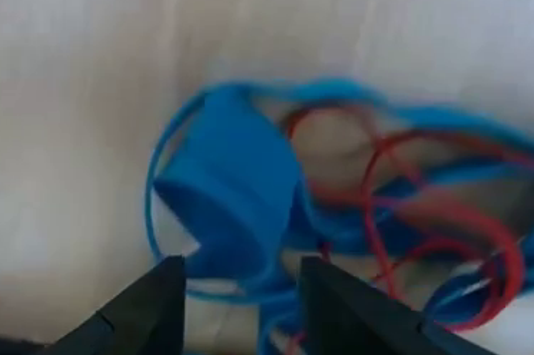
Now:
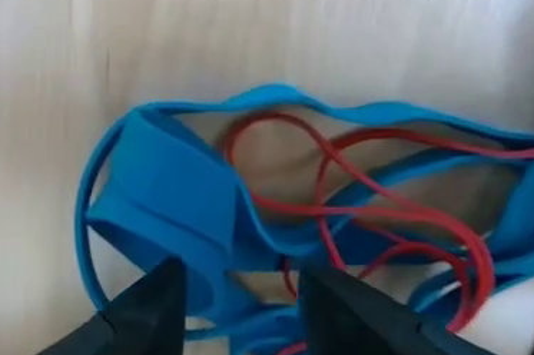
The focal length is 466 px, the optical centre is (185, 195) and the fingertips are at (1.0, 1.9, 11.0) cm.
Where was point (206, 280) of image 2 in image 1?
[261, 251]
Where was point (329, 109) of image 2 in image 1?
[389, 107]
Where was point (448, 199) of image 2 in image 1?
[488, 203]
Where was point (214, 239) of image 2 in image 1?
[274, 214]
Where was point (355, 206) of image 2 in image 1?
[400, 200]
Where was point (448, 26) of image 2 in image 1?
[516, 38]
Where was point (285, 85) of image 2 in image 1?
[351, 80]
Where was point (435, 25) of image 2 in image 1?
[504, 35]
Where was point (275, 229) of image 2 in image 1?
[323, 212]
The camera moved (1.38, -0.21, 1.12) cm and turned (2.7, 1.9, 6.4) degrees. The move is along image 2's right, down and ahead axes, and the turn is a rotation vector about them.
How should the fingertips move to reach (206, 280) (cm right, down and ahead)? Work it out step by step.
In image 1: (261, 251)
Lens distortion: small
Corrected for the turn = (261, 251) rotated by (-2.7, -1.9, -6.4) degrees = (253, 265)
Parallax in x = 253 - 206 = 47 px
Pixels from centre = 253 - 185 = 68 px
Depth = (focal length × move right - pixels from centre × move ahead) / parallax = (466 × 1.38 - 68 × 1.12) / 47 = (643.08 - 76.16) / 47 = 566.92 / 47 = 12.1 cm
Right of the camera = (x - centre x) × depth / focal length = (206 - 185) × 12.1 / 466 = 0.5 cm
Down from the camera = (y - centre y) × depth / focal length = (280 - 195) × 12.1 / 466 = 2.2 cm
Offset = (right, down, depth) - fingertips = (0.5, 2.2, 12.1) - (1.0, 1.9, 11.0) = (-0.5, 0.3, 1.1) cm
Between the fingers? maybe
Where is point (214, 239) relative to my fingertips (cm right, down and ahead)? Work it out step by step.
In image 1: (274, 214)
Lens distortion: small
Corrected for the turn = (274, 214) rotated by (-2.7, -1.9, -6.4) degrees = (261, 227)
Parallax in x = 261 - 214 = 47 px
Pixels from centre = 261 - 185 = 76 px
Depth = (focal length × move right - pixels from centre × move ahead) / parallax = (466 × 1.38 - 76 × 1.12) / 47 = (643.08 - 85.12) / 47 = 557.96 / 47 = 11.9 cm
Right of the camera = (x - centre x) × depth / focal length = (214 - 185) × 11.9 / 466 = 0.7 cm
Down from the camera = (y - centre y) × depth / focal length = (239 - 195) × 11.9 / 466 = 1.1 cm
Offset = (right, down, depth) - fingertips = (0.7, 1.1, 11.9) - (1.0, 1.9, 11.0) = (-0.3, -0.8, 0.9) cm
Between the fingers? maybe
